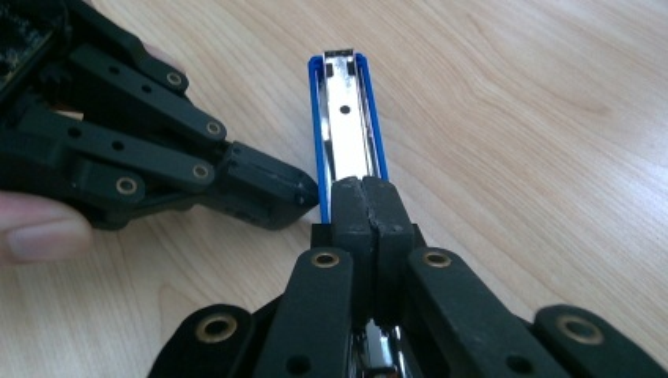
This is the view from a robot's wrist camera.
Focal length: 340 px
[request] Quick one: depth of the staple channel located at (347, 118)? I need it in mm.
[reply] 111 mm.
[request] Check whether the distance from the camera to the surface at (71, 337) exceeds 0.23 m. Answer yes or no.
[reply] No.
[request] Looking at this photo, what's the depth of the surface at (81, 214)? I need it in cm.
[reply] 9.0 cm.
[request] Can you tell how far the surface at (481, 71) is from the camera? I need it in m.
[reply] 0.192 m.
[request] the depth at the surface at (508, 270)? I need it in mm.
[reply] 140 mm.
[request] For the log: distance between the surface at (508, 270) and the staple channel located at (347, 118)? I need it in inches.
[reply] 3.6 in.
